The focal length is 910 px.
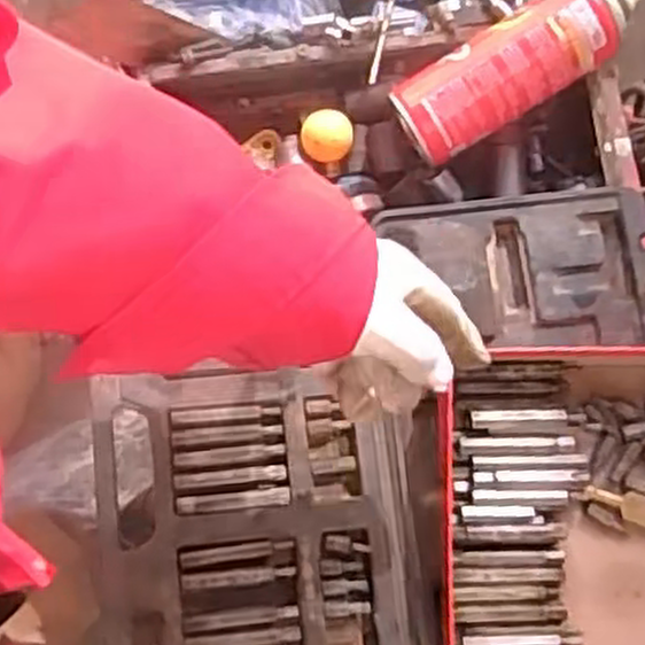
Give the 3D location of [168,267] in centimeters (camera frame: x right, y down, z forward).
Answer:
(-6.7, -2.3, 38.9)

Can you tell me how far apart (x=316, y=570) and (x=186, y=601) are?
0.085 metres

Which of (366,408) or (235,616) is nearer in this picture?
(366,408)

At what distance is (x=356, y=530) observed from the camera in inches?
23.70

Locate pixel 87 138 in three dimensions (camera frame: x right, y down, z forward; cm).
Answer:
(-10.0, -7.8, 38.0)

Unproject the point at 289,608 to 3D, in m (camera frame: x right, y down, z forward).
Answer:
(-0.022, 0.183, 0.589)

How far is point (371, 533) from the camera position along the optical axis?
1.975 ft

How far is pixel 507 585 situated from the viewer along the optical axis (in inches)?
23.45

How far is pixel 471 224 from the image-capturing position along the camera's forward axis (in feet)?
2.127

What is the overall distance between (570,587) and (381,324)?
267mm

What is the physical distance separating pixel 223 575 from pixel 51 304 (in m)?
0.267

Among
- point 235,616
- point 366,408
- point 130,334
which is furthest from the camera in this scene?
point 235,616

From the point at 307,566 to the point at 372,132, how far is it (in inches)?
12.66

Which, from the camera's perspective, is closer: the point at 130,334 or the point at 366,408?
the point at 130,334

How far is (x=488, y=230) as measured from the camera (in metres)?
0.651

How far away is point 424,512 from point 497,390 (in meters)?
0.093

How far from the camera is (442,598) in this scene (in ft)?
1.943

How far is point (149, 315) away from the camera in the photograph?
1.308 feet

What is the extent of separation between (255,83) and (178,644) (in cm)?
43.1

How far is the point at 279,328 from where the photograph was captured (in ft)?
1.341

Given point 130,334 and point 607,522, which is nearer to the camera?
point 130,334

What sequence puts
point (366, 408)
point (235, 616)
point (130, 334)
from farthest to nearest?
point (235, 616)
point (366, 408)
point (130, 334)

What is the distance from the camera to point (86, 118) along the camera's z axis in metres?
0.390
